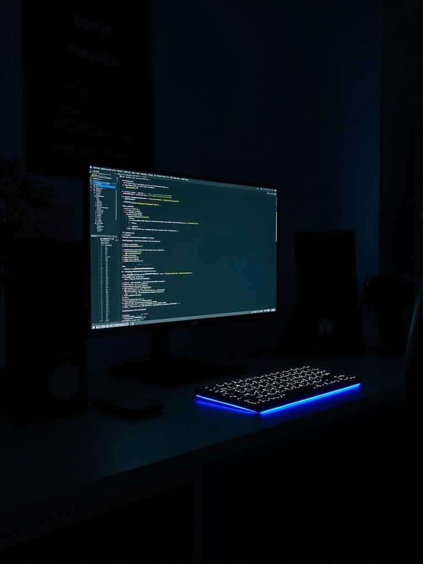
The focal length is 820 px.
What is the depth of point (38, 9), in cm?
164.7
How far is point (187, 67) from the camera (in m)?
1.942
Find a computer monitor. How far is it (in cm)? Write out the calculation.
Position in the image: (177, 259)
Endpoints: (91, 308), (277, 200)
Apparent size = √((277 − 91)² + (308 − 200)²) = 215 px
Actual size ≈ 43.7 cm
Depth = focal length × actual size ÷ apparent size = 820 × 43.7 ÷ 215 = 166.7 cm
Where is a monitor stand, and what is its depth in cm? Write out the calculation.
Position in the image: (172, 366)
Endpoints: (109, 366), (245, 370)
Apparent size = √((245 − 109)² + (370 − 366)²) = 136 px
Actual size ≈ 27.9 cm
Depth = focal length × actual size ÷ apparent size = 820 × 27.9 ÷ 136 = 168.2 cm
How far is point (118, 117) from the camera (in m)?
1.801
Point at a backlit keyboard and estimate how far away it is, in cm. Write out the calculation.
Position in the image: (277, 389)
Endpoints: (197, 396), (359, 380)
Apparent size = √((359 − 197)² + (396 − 380)²) = 163 px
Actual size ≈ 29.3 cm
Depth = focal length × actual size ÷ apparent size = 820 × 29.3 ÷ 163 = 147.4 cm
